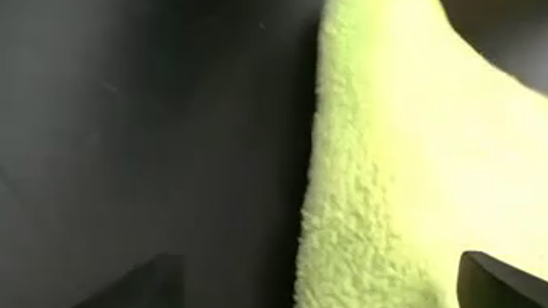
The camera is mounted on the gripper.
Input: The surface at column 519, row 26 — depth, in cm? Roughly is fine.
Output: Around 23 cm.
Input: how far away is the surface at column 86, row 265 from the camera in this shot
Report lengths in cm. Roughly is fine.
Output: Close to 9 cm.
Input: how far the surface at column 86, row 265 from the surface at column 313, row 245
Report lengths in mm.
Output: That's roughly 49 mm.
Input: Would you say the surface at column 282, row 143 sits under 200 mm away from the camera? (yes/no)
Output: yes
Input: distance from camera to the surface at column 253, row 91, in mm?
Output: About 129 mm.
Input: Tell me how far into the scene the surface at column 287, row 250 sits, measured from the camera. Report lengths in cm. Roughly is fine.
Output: It's roughly 12 cm from the lens.
